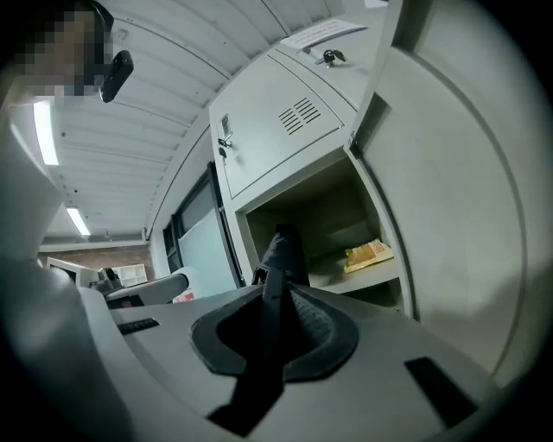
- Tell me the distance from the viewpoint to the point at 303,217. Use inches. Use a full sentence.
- The estimated depth of the point at 303,217 from the camera is 23.8 inches.
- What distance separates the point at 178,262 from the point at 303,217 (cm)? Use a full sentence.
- distance from the point at 178,262 to the point at 303,217 is roughly 293.5 centimetres
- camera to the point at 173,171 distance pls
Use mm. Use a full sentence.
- From the viewpoint of this photo, the point at 173,171 is 1513 millimetres away.
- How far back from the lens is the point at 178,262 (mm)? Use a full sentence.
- Measured from the camera, the point at 178,262 is 2292 millimetres away.
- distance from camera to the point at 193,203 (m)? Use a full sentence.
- The point at 193,203 sits 1.993 metres from the camera.
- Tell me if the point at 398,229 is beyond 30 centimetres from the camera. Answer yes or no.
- No.
